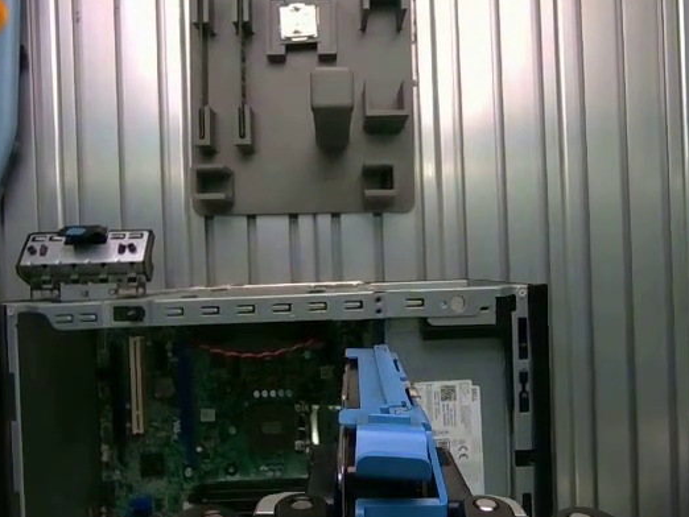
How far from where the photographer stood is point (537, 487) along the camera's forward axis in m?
0.32

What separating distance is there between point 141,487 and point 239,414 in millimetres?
112

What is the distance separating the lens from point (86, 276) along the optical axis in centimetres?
36.3

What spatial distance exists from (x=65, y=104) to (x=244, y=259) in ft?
0.74

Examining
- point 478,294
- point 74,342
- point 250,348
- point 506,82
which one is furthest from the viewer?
point 506,82

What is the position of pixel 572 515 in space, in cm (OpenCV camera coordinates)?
(4.7, 5.3, 10.6)

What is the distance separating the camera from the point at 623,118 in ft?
1.65

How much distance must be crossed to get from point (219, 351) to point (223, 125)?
207 millimetres

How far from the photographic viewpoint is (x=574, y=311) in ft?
1.62

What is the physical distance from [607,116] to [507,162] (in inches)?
4.27

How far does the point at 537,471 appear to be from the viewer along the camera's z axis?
324 mm

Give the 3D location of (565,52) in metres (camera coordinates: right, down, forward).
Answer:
(0.212, -0.199, 0.504)

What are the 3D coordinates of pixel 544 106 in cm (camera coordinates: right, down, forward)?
(19.1, -14.6, 50.2)

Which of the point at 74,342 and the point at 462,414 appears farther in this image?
the point at 74,342

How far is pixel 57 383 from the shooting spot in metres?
0.38

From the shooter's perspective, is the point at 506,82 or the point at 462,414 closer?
the point at 462,414

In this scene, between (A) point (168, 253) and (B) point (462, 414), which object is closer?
(B) point (462, 414)

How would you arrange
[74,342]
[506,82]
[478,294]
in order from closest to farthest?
[478,294] < [74,342] < [506,82]

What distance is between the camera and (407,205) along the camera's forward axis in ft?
1.61

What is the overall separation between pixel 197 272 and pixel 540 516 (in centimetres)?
34.4

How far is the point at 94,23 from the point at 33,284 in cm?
27.6

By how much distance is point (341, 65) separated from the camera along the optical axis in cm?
49.1

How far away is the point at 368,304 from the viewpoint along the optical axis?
0.32 metres
